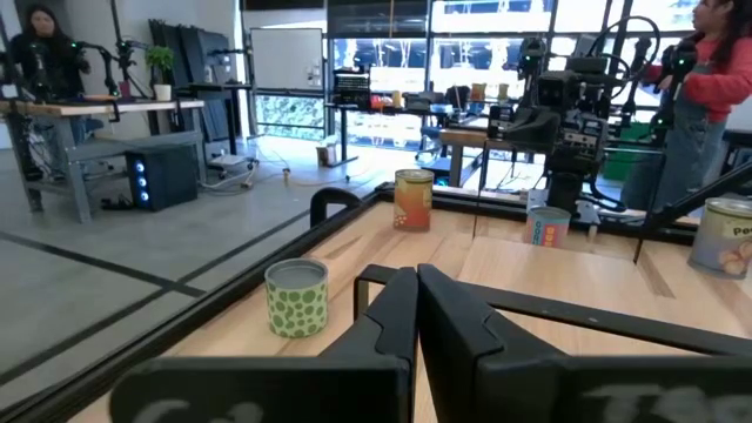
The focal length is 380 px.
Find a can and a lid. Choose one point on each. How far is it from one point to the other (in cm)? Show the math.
Can: at (414, 180), depth ≈ 64.2 cm
Lid: at (726, 206), depth ≈ 52.6 cm
Offset across the image ≈ 42.9 cm
Depth offset = 64.2 - 52.6 = 11.6 cm
Distance = √(offset across the image² + depth offset²) = √(42.9² + 11.6²) = 44.4 cm
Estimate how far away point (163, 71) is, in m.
3.22
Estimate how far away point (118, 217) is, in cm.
279.5
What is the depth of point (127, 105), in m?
2.75
